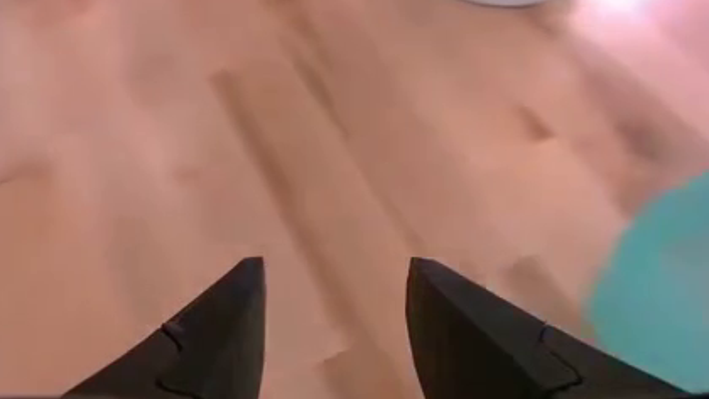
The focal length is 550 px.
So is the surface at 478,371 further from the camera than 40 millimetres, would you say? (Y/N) Y
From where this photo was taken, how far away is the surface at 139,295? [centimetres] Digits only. 22.7
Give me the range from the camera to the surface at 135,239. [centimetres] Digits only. 23.8
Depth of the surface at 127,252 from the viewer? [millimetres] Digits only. 235
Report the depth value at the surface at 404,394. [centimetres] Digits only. 21.2
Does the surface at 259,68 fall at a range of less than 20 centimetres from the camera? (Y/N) N
